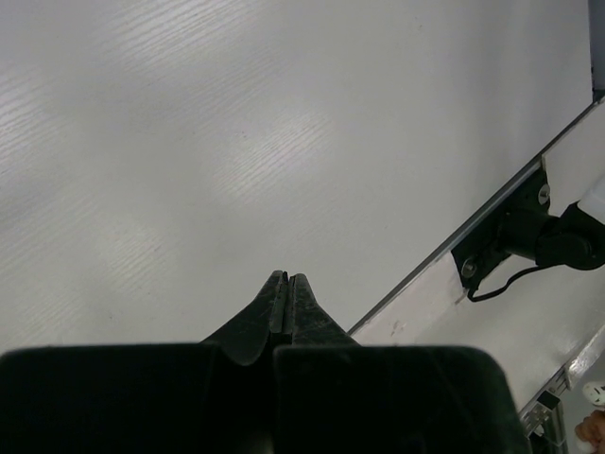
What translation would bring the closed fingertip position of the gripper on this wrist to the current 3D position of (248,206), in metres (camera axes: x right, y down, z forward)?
(-0.043, -0.038, 0.167)

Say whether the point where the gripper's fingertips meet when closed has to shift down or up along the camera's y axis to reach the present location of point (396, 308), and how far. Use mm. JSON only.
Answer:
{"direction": "down", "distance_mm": 77}

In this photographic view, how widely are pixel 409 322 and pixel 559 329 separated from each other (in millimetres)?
445

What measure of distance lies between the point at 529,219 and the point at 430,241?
0.445 ft

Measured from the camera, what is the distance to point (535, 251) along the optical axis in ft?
1.470

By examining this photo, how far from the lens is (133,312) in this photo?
29.3 centimetres

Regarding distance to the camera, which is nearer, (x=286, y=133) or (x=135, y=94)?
(x=135, y=94)

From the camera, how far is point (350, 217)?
376 mm

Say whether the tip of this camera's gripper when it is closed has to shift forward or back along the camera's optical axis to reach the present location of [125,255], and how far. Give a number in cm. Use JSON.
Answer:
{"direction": "forward", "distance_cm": 12.8}

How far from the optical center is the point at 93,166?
25.1 centimetres

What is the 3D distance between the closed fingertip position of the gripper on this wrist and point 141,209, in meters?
0.174

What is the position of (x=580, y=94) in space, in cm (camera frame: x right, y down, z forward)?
(39.7, -19.9, 52.7)

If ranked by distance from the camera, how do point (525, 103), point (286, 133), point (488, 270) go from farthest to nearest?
point (488, 270)
point (525, 103)
point (286, 133)

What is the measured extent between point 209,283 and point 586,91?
0.590 metres

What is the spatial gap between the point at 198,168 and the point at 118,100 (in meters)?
0.071

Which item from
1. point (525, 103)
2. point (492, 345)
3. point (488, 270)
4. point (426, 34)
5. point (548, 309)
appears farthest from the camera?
point (548, 309)

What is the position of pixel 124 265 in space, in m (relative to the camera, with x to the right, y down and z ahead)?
(-0.137, 0.025, 0.279)

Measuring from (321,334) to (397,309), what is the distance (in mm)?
390

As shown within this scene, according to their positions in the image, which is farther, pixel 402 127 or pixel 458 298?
pixel 458 298

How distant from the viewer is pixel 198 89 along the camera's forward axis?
27.2cm

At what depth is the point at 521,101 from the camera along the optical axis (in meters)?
0.465

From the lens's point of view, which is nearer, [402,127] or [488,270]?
[402,127]

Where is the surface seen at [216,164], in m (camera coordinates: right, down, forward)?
(-0.071, -0.054, 0.293)

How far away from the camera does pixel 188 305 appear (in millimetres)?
314

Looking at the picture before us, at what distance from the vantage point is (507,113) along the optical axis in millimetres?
457

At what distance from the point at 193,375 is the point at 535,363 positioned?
2.755 ft

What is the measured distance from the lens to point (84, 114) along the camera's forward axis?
241 mm
